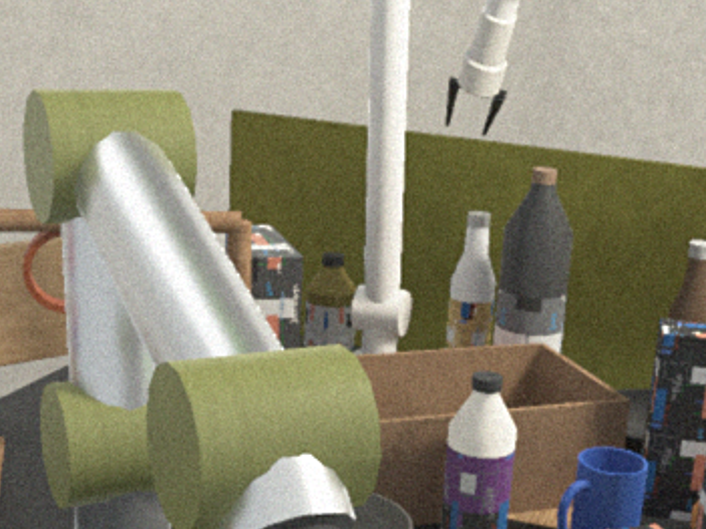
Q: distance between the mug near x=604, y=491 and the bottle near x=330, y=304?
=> 59cm
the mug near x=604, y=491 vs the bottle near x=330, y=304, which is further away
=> the bottle
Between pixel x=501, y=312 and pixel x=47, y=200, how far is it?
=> 77cm
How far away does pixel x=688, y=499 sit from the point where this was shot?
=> 135cm
